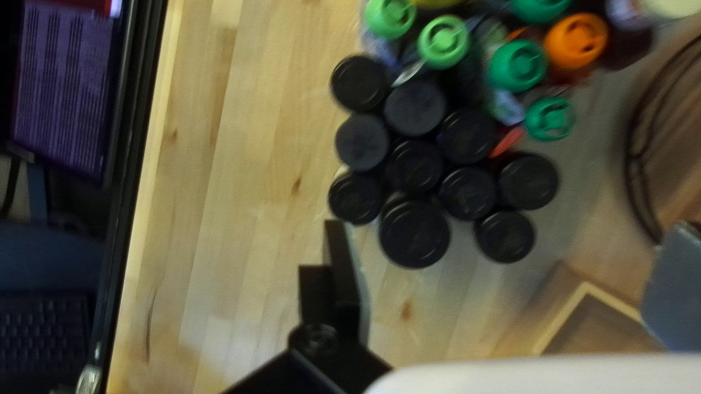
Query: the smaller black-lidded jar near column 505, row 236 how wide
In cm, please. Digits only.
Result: 4.4
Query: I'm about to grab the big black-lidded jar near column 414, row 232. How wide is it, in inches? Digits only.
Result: 2.2
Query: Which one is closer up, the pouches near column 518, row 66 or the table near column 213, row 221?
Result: pouches
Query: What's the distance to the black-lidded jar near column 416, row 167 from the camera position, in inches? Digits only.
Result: 16.6
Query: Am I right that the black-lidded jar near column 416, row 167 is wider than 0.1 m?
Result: no
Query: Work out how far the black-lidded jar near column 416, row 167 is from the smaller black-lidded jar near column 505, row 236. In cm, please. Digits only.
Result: 8.9
